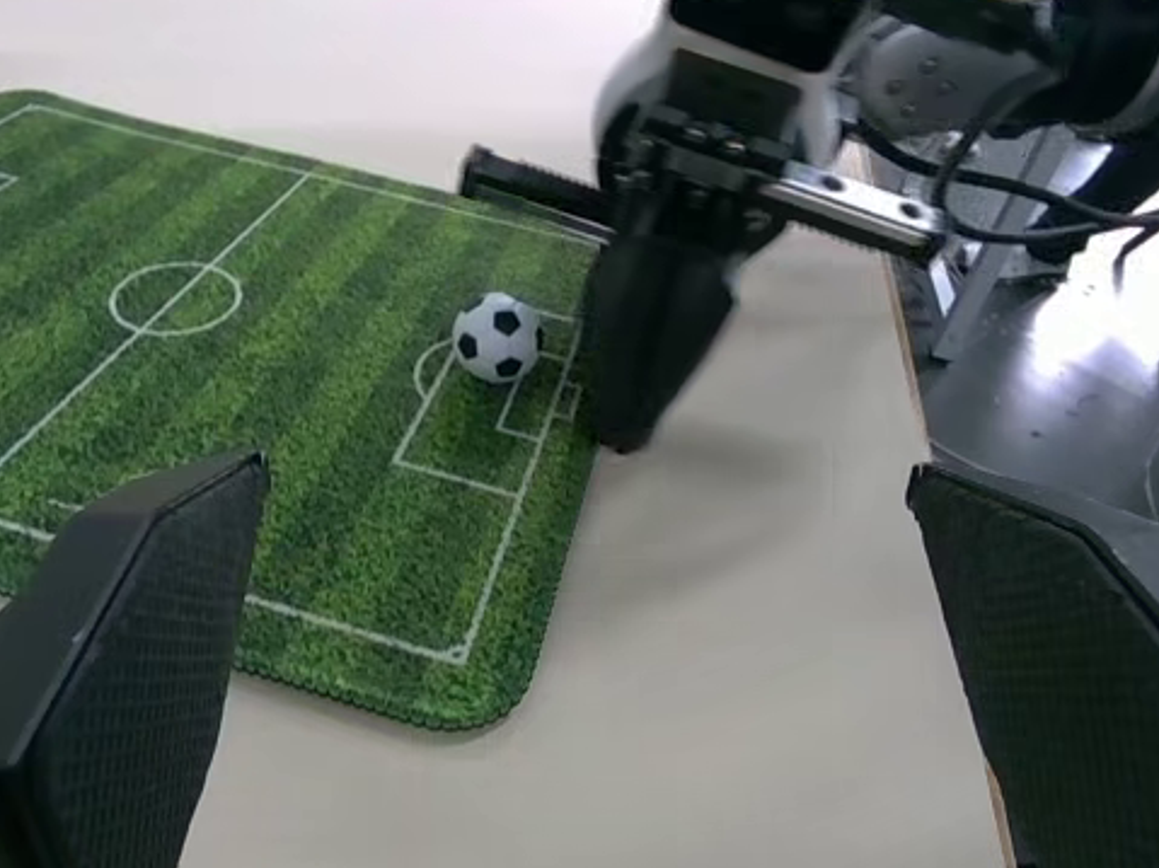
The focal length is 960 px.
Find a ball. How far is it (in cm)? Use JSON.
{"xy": [497, 337], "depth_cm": 23.9}
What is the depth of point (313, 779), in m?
0.159
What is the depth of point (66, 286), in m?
0.258
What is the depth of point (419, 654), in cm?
17.8
